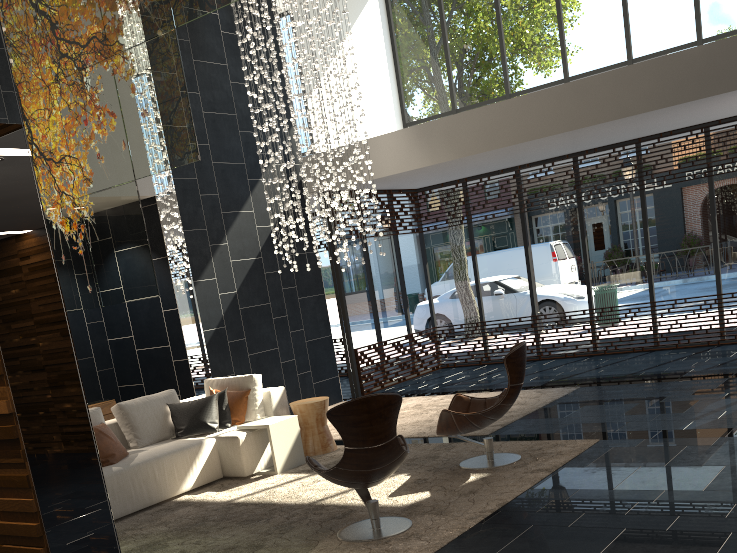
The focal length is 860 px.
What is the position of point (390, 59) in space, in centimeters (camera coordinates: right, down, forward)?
(33, -316, 1382)

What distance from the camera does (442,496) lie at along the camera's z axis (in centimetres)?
590

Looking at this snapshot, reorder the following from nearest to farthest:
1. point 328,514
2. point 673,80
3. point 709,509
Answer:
1. point 709,509
2. point 328,514
3. point 673,80

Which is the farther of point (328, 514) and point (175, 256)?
point (175, 256)

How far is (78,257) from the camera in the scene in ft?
15.4

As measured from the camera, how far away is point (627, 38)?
11881mm

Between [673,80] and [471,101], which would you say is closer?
[673,80]

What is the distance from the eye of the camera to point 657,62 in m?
9.42

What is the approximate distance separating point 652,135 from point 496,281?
2.95m

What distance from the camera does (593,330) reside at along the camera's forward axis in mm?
12358

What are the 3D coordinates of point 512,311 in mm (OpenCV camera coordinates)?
(2160, 532, 13085)

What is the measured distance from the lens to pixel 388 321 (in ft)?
42.2

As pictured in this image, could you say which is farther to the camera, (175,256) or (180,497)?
(175,256)

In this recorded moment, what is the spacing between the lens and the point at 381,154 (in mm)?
11410

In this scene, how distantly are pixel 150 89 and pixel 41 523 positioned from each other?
83.3 inches

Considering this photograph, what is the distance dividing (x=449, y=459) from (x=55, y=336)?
4392 mm

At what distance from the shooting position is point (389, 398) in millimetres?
5039

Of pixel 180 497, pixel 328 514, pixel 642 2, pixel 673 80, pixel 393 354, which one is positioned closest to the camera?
pixel 328 514

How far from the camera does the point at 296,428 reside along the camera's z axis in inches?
308

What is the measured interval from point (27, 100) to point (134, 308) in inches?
214

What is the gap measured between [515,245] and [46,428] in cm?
1041

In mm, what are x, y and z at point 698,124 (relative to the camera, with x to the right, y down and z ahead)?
(4128, -1847, 11385)

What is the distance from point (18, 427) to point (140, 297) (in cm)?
144
